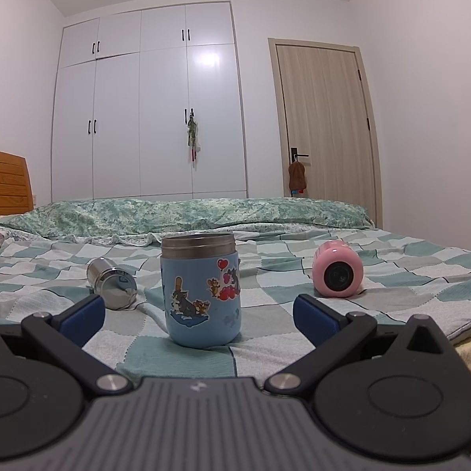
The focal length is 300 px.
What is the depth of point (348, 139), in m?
2.30
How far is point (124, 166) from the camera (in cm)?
241.0
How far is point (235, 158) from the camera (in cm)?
235.1
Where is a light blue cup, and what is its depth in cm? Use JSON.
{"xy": [200, 266], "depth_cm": 27.7}
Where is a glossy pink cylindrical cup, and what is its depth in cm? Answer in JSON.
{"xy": [339, 269], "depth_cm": 39.8}
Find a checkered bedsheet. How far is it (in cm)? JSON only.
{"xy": [411, 276], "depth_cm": 43.1}
